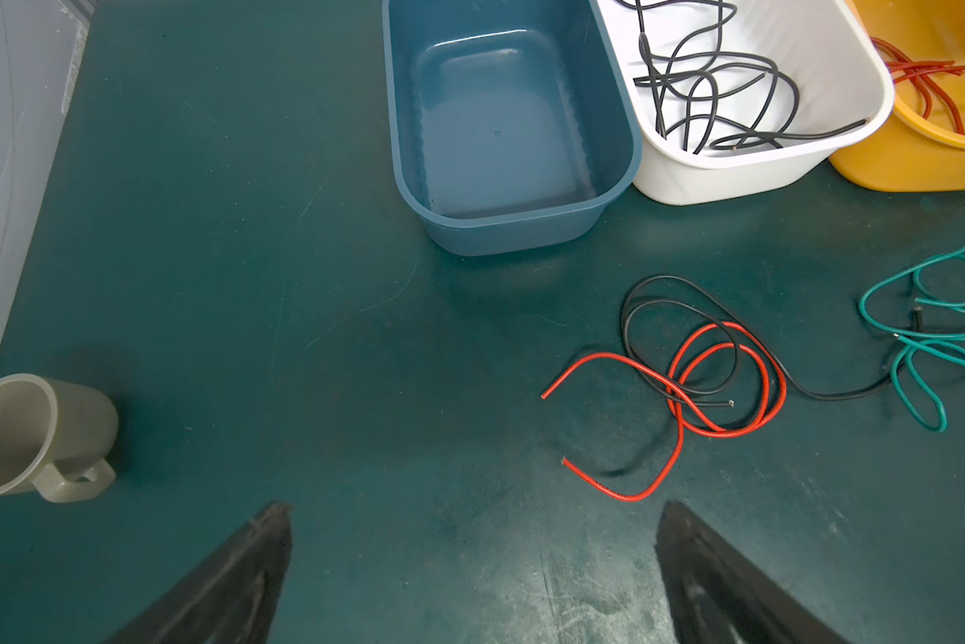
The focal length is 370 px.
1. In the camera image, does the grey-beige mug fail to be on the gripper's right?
yes
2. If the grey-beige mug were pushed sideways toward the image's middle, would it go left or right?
right
